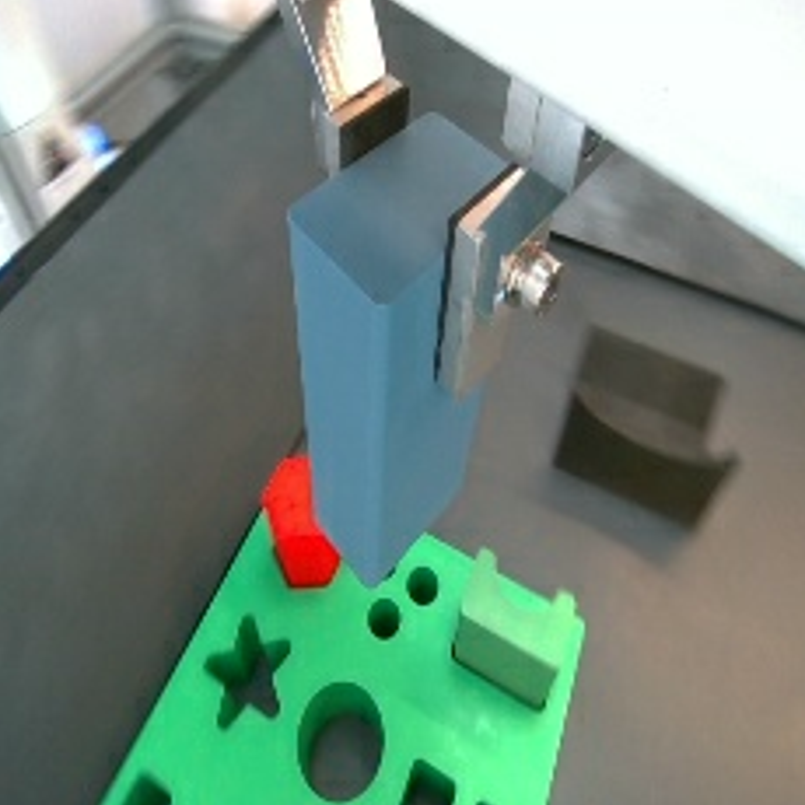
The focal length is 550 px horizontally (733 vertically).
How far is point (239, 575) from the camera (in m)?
0.38
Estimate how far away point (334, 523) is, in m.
0.19
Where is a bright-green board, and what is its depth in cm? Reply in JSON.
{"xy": [208, 778], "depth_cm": 32.1}
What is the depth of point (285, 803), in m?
0.31
